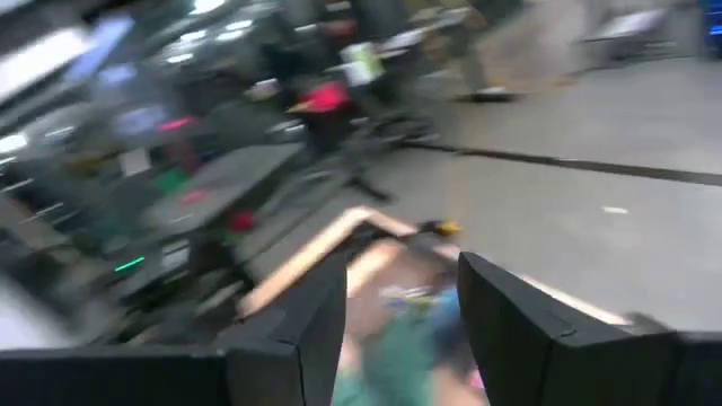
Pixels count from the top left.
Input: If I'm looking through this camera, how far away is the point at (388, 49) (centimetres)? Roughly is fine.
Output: 269 centimetres
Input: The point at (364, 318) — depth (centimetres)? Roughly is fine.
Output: 58 centimetres
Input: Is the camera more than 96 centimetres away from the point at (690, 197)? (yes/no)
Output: yes
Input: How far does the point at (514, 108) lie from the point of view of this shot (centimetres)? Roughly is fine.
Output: 277 centimetres
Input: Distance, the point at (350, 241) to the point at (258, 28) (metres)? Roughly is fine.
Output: 3.06 metres
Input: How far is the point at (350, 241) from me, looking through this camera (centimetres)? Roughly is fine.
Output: 78 centimetres
